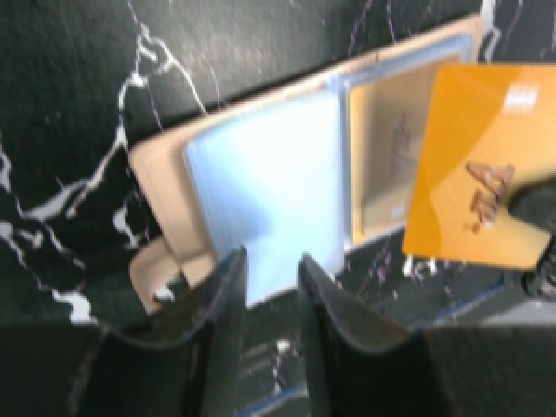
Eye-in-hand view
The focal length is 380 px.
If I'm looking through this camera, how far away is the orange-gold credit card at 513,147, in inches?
Approximately 4.9 inches.
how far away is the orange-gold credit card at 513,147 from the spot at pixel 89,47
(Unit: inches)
Roughly 5.3 inches in a straight line.
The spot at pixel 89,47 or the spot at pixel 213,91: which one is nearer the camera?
The spot at pixel 89,47 is the nearer one.
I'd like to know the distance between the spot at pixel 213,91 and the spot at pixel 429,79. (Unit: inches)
About 3.6 inches.
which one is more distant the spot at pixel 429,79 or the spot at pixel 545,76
I think the spot at pixel 429,79.
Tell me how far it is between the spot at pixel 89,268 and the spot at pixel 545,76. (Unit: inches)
I get 6.5 inches.
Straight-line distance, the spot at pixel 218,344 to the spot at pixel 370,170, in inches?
Roughly 4.3 inches in a straight line.
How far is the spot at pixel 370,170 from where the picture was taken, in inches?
That's 6.7 inches.
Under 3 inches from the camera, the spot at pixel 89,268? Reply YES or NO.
NO
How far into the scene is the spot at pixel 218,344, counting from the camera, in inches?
Around 3.6 inches.
